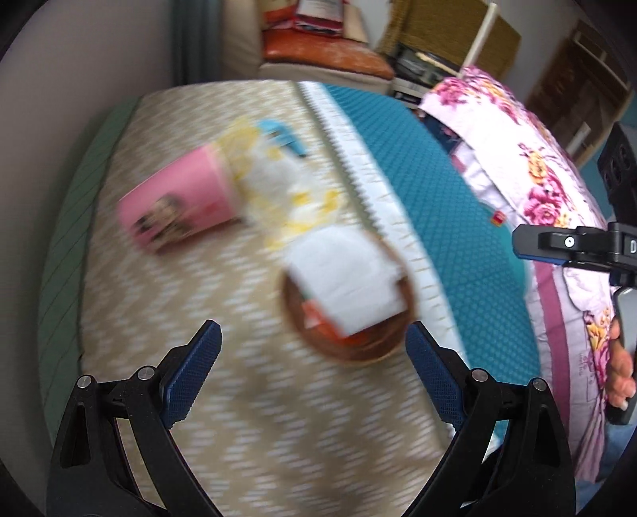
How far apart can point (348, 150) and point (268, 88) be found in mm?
204

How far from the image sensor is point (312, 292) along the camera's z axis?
0.523 feet

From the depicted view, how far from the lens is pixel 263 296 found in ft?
0.62

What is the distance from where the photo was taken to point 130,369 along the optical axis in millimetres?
138

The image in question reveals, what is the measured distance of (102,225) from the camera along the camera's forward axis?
18.4cm

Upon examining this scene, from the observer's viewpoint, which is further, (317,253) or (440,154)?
(440,154)

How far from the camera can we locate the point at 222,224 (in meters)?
0.21

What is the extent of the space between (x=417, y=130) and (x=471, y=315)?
345 millimetres

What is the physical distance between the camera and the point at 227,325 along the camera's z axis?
0.17 m

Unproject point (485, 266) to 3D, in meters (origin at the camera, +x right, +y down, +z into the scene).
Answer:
(0.228, 0.010, 0.262)

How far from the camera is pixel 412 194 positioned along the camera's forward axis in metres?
0.29

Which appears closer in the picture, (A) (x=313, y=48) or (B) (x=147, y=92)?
(B) (x=147, y=92)

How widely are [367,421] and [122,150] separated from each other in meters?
0.41

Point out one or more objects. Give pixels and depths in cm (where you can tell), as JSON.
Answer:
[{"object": "pink box", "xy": [179, 203], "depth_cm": 15.4}, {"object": "floral quilt", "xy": [538, 167]}, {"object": "beige patterned cloth", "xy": [199, 318]}, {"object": "crumpled yellow-and-white wrapper", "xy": [279, 179], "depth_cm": 20.6}, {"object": "brown bowl", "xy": [358, 354], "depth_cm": 15.8}]

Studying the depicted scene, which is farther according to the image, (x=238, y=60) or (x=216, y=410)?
(x=238, y=60)

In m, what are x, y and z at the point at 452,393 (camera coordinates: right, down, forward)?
(0.048, 0.046, 0.065)

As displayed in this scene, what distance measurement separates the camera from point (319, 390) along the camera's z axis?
165mm

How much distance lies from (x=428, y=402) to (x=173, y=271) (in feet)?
0.82
